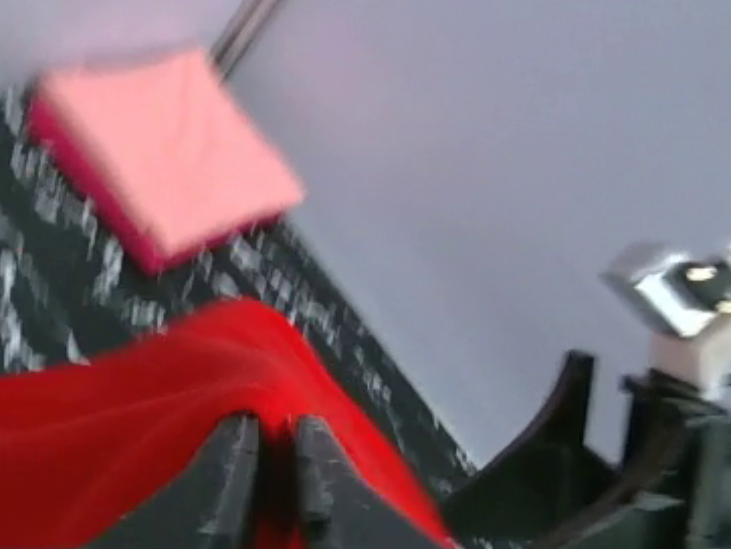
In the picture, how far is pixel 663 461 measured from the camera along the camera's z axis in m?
0.31

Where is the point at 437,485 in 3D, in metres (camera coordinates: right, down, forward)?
(0.074, 0.221, 0.823)

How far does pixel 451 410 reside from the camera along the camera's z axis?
0.91m

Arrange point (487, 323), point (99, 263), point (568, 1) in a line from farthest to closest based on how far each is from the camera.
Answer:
point (487, 323) → point (568, 1) → point (99, 263)

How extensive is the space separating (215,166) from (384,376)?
293 millimetres

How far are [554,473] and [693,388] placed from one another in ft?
0.31

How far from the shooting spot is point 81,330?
0.66 metres

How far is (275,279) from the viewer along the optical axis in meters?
0.85

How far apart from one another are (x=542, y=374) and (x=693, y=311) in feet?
1.84

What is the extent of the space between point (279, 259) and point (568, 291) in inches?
12.22

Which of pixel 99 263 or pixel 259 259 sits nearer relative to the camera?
pixel 99 263

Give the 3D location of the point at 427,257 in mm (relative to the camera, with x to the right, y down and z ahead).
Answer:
(69, -19, 924)

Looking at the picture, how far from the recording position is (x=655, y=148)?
2.534 feet

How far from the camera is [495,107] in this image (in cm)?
83.7

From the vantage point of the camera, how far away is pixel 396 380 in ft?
2.89

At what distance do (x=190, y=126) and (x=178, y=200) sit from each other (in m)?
0.12

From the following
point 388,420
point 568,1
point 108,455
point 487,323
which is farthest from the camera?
point 487,323

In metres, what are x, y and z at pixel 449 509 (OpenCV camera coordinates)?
(0.044, 0.124, 0.412)

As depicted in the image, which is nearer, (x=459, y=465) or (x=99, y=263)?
(x=99, y=263)

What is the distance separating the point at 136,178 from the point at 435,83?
0.33 metres

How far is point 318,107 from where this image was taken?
941 mm

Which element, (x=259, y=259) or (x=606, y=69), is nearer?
(x=606, y=69)

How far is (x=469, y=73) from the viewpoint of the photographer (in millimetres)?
839
